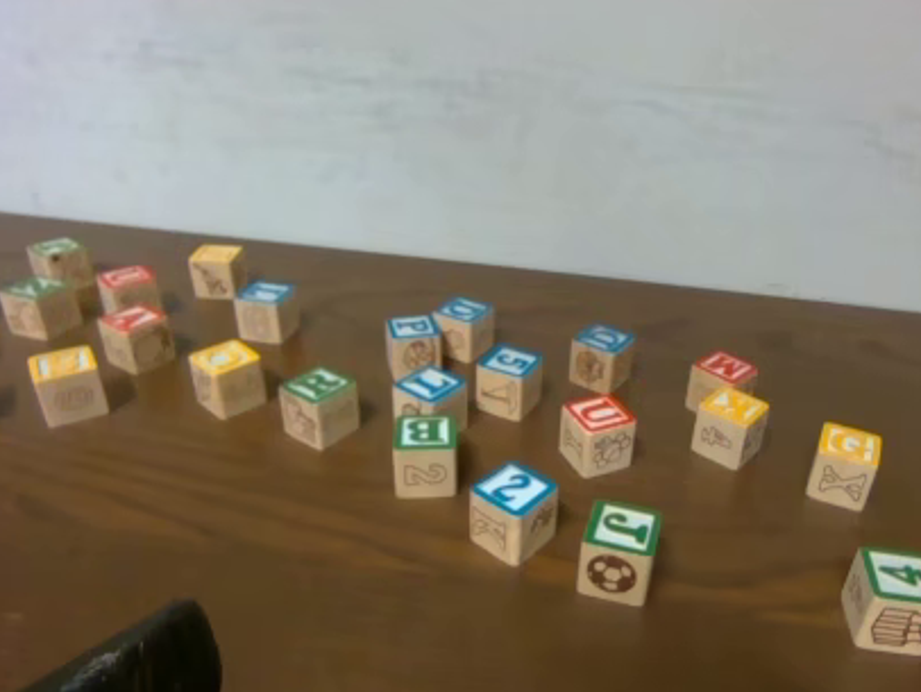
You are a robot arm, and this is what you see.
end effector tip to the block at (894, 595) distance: 244 mm.
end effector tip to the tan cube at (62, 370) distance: 400 mm.
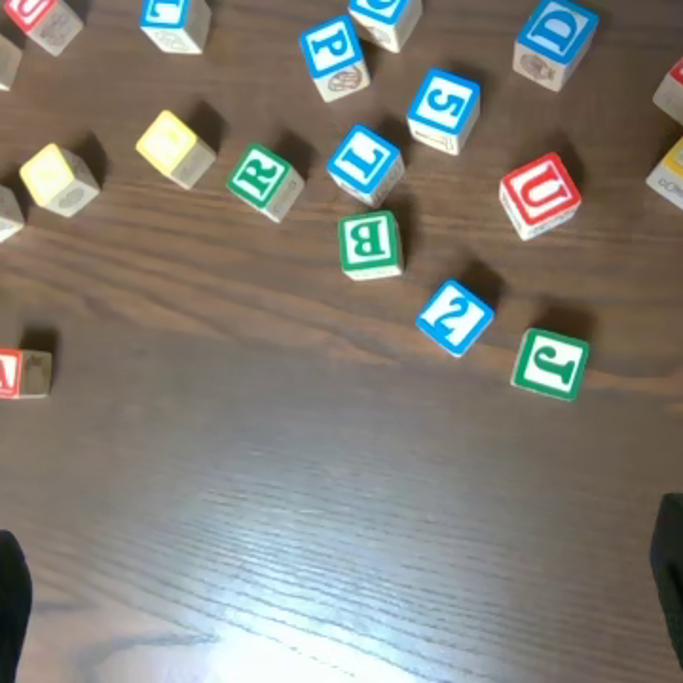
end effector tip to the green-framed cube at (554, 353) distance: 239 mm.
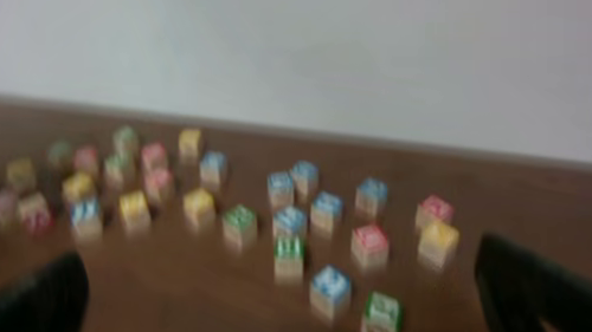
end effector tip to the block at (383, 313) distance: 296 mm.
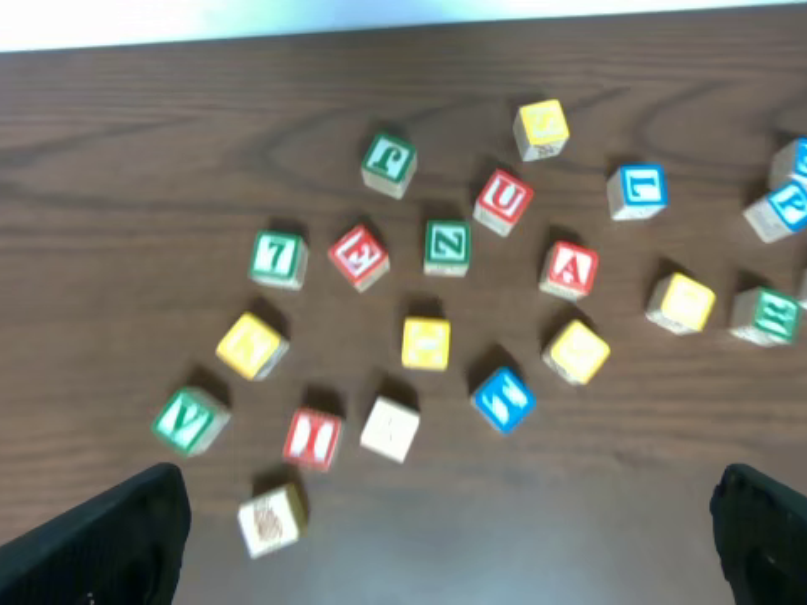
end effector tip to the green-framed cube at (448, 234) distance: 286 mm.
